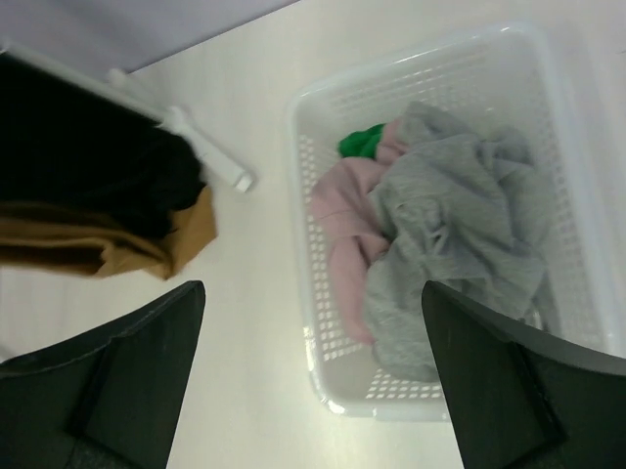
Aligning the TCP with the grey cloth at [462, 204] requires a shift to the right.
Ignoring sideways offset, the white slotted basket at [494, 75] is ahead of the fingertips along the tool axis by 31.0 centimetres.
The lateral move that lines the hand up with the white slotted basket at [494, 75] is 19.1 centimetres to the right.
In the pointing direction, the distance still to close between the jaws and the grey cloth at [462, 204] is 13.6 centimetres.
